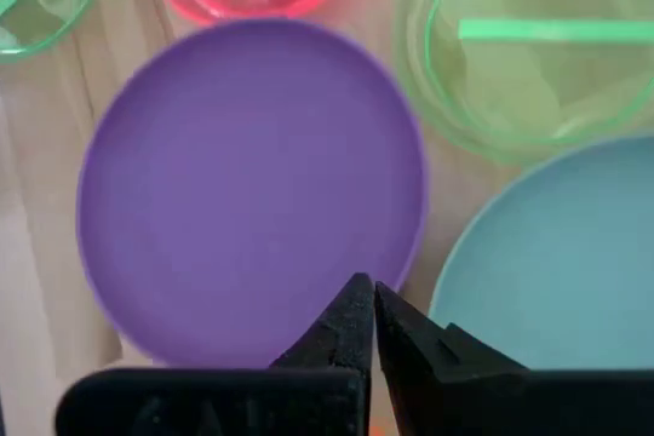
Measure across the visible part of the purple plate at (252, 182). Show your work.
True span ~ 19.1 cm
Edge pixels: (90, 282), (400, 97)
Span in the image = sqrt((400 - 90)**2 + (282 - 97)**2) = 361 px
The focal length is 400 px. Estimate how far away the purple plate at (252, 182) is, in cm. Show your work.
Depth = focal length * true span / span in the image = 400 * 19.1 / 361 = 21.2 cm
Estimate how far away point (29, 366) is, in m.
0.244
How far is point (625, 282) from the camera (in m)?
0.182
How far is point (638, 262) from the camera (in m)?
0.182
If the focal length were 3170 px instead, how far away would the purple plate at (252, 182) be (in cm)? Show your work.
Depth = focal length * true span / span in the image = 3170 * 19.1 / 361 = 167.7 cm
